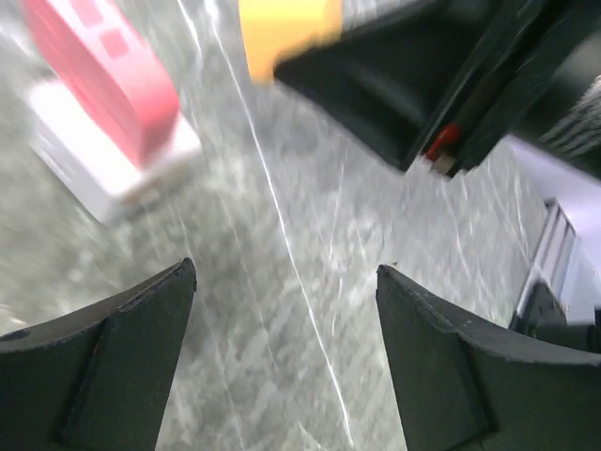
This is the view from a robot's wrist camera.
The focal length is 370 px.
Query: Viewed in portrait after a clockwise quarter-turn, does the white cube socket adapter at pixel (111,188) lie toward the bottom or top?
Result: Top
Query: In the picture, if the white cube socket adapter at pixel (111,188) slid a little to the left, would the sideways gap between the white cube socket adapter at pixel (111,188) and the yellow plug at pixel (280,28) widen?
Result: Yes
